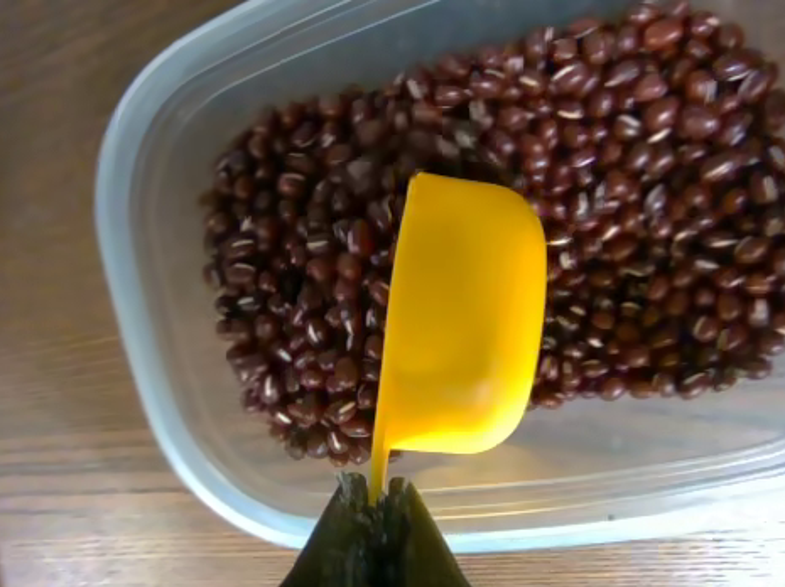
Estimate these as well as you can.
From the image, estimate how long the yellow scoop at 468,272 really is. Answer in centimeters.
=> 5.3
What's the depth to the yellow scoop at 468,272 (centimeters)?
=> 10.2
